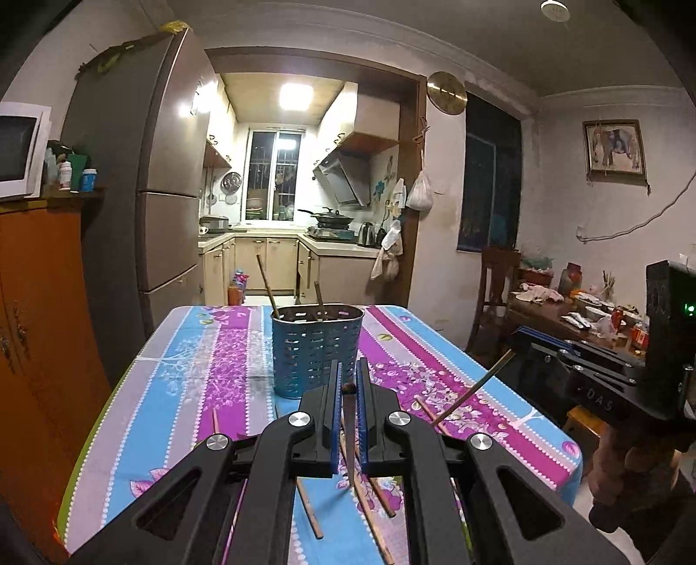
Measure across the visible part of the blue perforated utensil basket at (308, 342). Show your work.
Real span ≈ 13.7 cm
Opposite edges: (273, 352), (356, 349)
Span in the image = sqrt((356 - 273)^2 + (352 - 349)^2) = 83 px
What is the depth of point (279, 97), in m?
2.24
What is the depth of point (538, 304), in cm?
110.4
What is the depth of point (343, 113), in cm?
188.6
